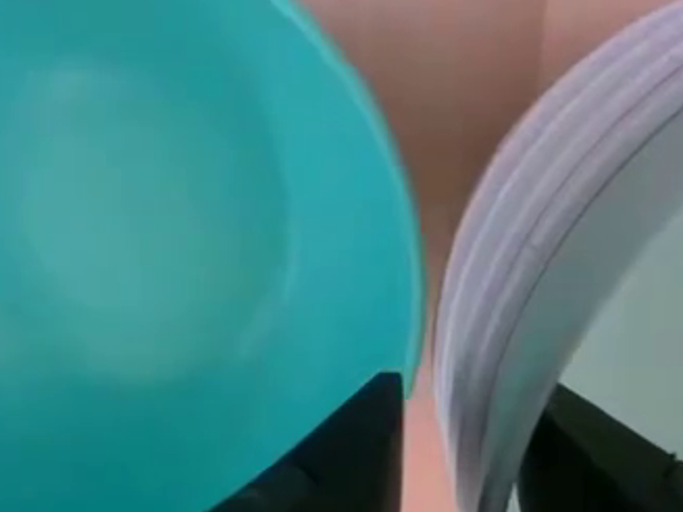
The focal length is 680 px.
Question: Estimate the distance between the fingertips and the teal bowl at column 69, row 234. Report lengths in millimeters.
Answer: 128

